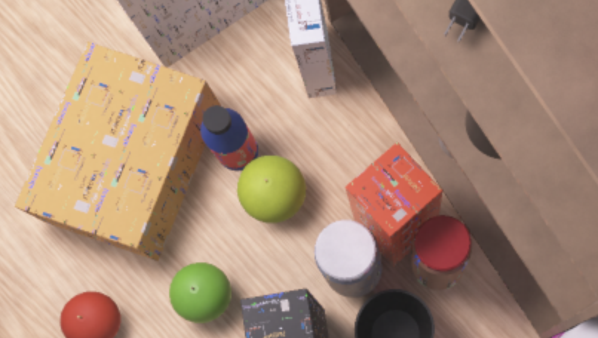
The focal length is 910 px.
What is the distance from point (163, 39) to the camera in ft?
3.73

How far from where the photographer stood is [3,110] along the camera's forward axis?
121.4cm

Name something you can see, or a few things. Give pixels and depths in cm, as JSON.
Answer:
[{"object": "jar", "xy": [349, 258], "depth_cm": 96.8}, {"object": "box", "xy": [119, 151], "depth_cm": 108.5}]

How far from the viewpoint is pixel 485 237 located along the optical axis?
43.03 inches

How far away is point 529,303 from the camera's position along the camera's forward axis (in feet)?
3.50

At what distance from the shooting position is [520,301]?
106.8 centimetres

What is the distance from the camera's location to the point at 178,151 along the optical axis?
108.5cm

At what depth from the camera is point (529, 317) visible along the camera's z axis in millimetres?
1062

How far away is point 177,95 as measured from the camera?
1095 mm
